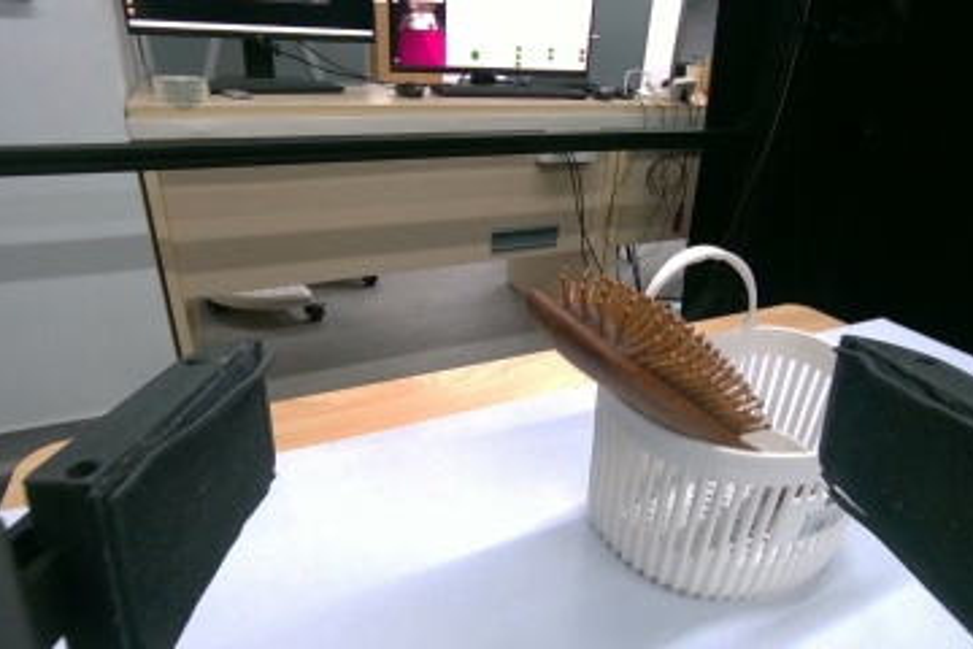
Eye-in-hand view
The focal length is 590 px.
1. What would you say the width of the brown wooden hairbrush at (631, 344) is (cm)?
4.4 cm.
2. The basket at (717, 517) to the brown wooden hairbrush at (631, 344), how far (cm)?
10.4 cm.
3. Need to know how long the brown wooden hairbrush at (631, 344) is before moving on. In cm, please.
11.0 cm.
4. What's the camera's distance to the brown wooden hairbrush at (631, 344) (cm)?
23.9 cm.
